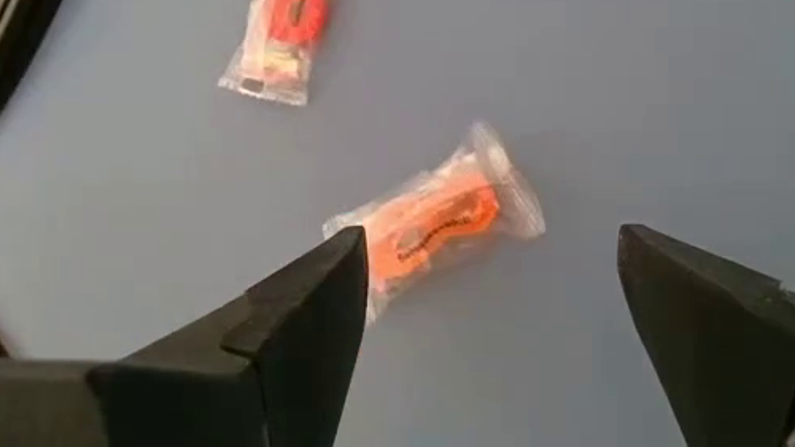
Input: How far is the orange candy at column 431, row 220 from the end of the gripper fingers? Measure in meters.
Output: Approximately 0.044 m
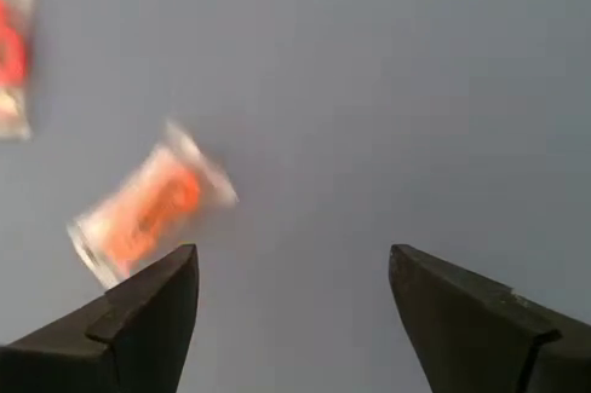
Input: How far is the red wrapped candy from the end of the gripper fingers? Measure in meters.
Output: Approximately 0.060 m
